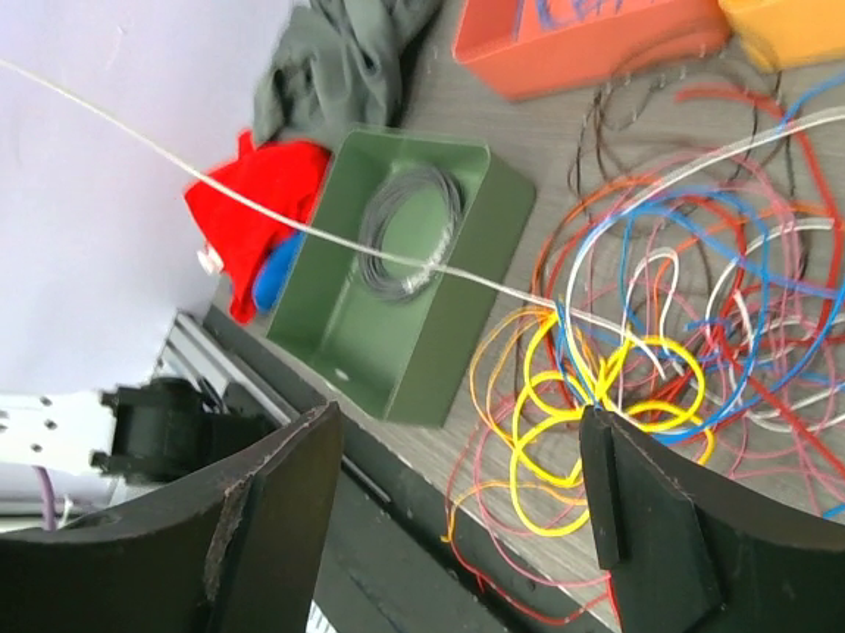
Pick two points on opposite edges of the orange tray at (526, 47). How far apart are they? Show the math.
Real span ≈ 18.0 cm
Opposite edges: (454, 49), (713, 49)
Span in pixels = 713 − 454 = 259 px
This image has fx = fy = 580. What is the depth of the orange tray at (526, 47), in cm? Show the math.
Depth = focal length × real span ÷ span in pixels = 580 × 18.0 ÷ 259 = 40.3 cm
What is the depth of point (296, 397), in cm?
57.5
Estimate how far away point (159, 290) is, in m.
0.740
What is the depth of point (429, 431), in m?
0.433
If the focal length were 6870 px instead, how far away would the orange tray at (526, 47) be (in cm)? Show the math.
Depth = focal length × real span ÷ span in pixels = 6870 × 18.0 ÷ 259 = 477.5 cm
